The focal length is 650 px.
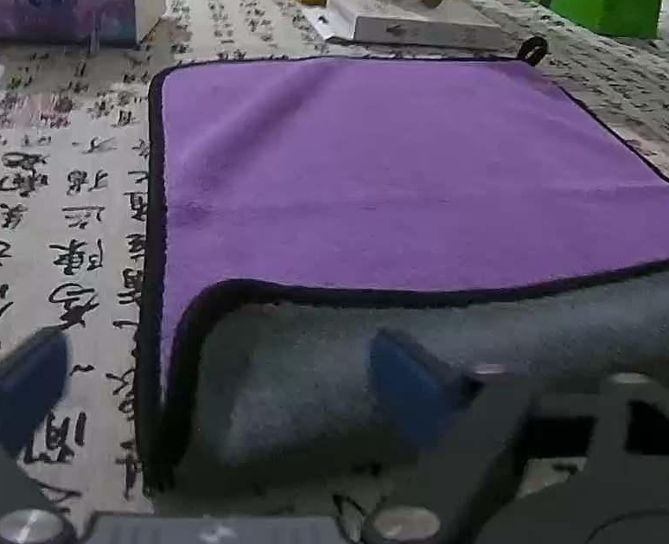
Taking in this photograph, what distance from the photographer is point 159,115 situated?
1.090 ft

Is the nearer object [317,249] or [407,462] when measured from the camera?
[407,462]

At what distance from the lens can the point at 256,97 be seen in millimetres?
353

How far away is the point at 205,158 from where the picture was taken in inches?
11.56

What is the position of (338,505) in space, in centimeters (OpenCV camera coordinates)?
(0.3, 6.3, 16.7)

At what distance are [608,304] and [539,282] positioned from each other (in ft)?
0.122

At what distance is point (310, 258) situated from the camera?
24.6cm

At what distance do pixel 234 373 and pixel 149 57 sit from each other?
31.6 cm

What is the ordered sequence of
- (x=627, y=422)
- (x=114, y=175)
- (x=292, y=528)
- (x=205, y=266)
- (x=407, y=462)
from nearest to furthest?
(x=292, y=528) < (x=627, y=422) < (x=407, y=462) < (x=205, y=266) < (x=114, y=175)

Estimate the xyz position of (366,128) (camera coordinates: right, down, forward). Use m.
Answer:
(0.018, -0.077, 0.345)

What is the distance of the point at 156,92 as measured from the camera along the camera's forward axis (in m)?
0.355

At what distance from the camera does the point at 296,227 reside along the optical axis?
10.33 inches

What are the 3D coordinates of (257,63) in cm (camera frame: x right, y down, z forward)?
(-4.9, -13.7, 40.8)

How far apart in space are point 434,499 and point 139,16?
17.05 inches

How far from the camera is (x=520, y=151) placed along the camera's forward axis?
1.139 ft

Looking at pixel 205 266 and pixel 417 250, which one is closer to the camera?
pixel 205 266

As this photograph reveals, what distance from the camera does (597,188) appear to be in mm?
325

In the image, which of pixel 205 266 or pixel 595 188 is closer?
pixel 205 266

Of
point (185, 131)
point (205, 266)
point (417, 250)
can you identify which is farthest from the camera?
point (185, 131)

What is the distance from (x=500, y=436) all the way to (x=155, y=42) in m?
0.436

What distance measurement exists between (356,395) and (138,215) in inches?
5.43

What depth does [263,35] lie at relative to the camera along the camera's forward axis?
1.571 ft

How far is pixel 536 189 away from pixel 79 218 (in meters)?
0.218
